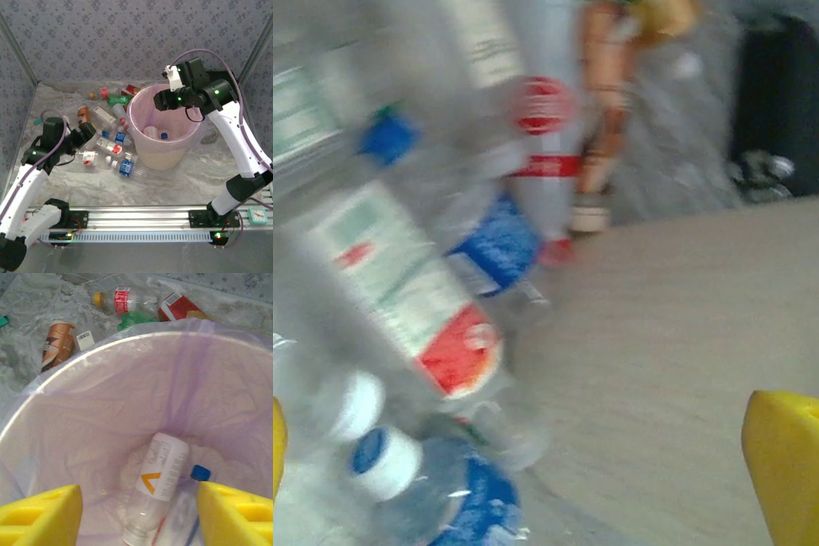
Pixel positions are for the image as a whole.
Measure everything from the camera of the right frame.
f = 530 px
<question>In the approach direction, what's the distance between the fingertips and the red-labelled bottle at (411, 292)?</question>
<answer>0.143 meters</answer>
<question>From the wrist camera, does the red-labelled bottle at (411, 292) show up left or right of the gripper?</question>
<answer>Left</answer>
